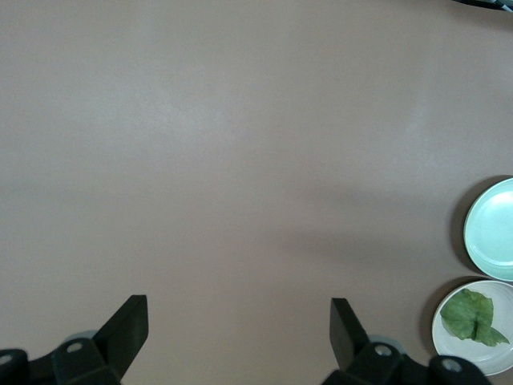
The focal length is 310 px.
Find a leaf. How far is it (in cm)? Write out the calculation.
Pixel: (467, 313)
Edges: (459, 291), (479, 342)
Size in the image = sqrt((479 - 459)**2 + (342 - 291)**2) = 55 px
Physical size ~ 11.0 cm
Depth = focal length * physical size / size in the image = 310 * 11.0 / 55 = 62.0 cm
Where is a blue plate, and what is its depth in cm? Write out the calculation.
Pixel: (489, 224)
Edges: (488, 189), (488, 274)
Size in the image = 274 - 189 = 85 px
Physical size ~ 16.2 cm
Depth = focal length * physical size / size in the image = 310 * 16.2 / 85 = 59.1 cm
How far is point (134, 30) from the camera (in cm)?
55.2
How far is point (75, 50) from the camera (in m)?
0.557
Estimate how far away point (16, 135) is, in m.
0.578
